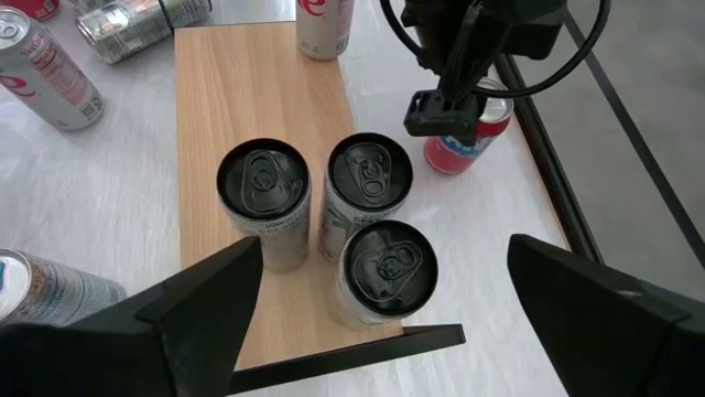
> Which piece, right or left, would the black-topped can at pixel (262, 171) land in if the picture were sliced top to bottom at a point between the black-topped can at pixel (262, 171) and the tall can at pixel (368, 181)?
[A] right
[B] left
B
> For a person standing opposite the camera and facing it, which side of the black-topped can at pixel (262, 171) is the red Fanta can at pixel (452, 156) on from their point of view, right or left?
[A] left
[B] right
A
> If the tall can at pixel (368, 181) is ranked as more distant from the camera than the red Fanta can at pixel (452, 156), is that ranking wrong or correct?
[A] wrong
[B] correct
A
